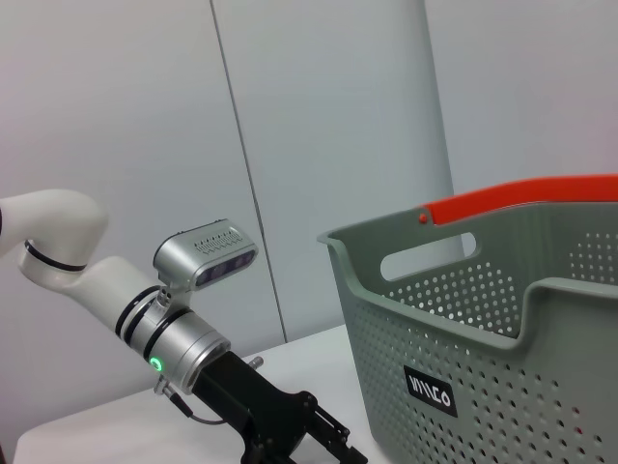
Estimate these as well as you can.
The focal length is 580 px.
[request] Order pixel column 27, row 64 and pixel column 411, row 245 by distance to the camera: which is closest?
[reply] pixel column 411, row 245
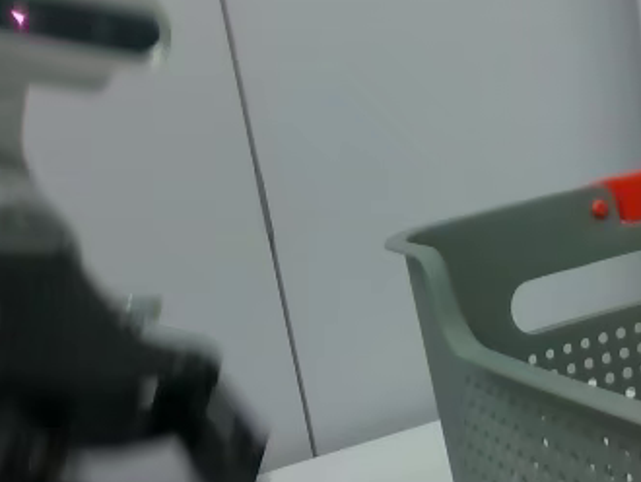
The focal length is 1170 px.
[request] Order pixel column 556, row 240 and pixel column 346, row 393 by distance to the camera: which is closest?
[reply] pixel column 556, row 240
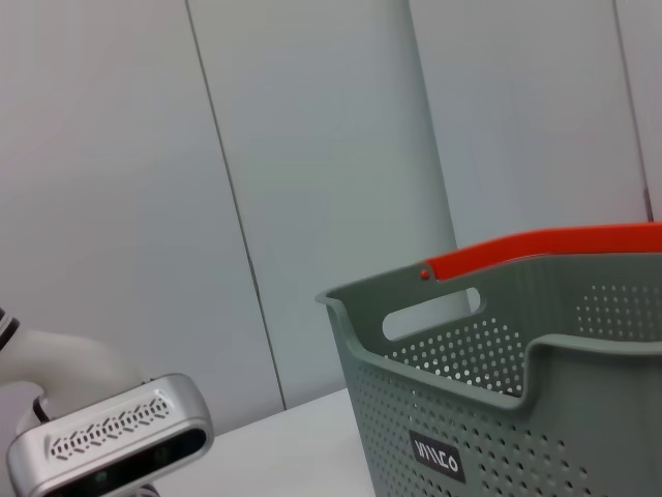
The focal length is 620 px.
[request] Order pixel column 348, row 399 and pixel column 1, row 275 by distance to the camera: which is closest?
[reply] pixel column 1, row 275
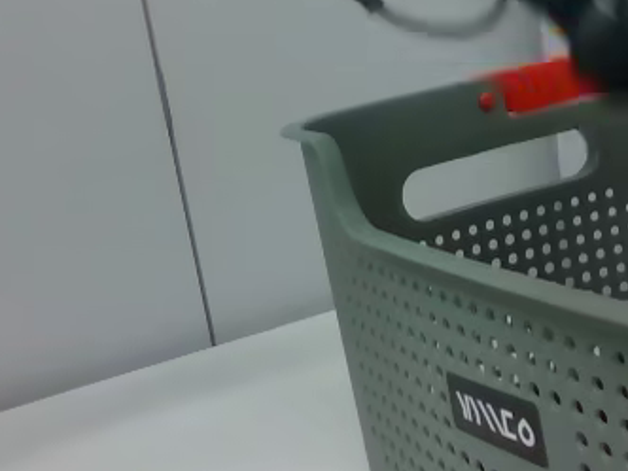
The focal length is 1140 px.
[request] Order pixel column 157, row 269 and pixel column 137, row 436 by distance to the camera: which is closest?
[reply] pixel column 137, row 436
